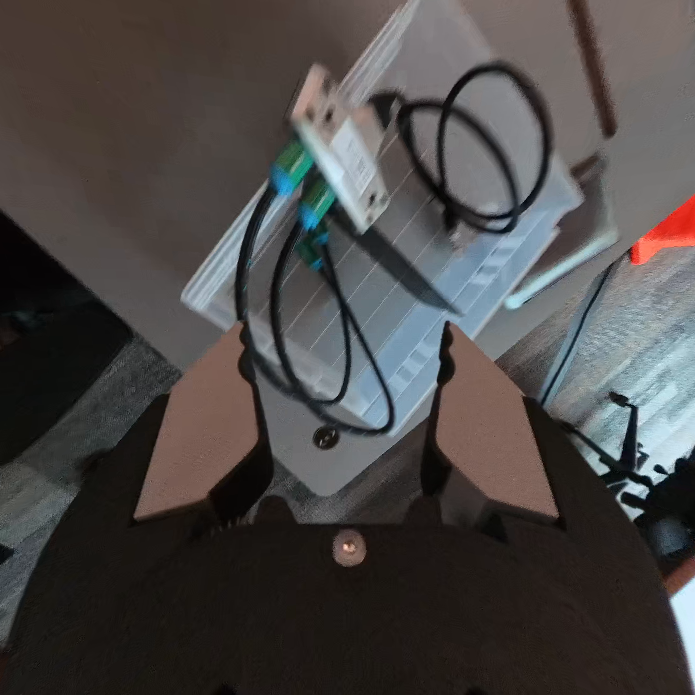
In terms of distance from the camera, by what margin does the spot at pixel x=24, y=536 exceed the spot at pixel x=195, y=260?
=> 0.737m
Which is the closer of the two, the spot at pixel x=381, y=472 or the spot at pixel x=349, y=246?
=> The spot at pixel x=349, y=246
Find which of the spot at pixel x=428, y=436 and the spot at pixel x=421, y=296 lies farther from the camera.
=> The spot at pixel x=421, y=296
the depth at the spot at pixel x=321, y=689?
=> 0.036m
If you measured straight from the spot at pixel x=428, y=436 to the spot at pixel x=381, y=472 with a ruler, what would you get?
=> 1.409m
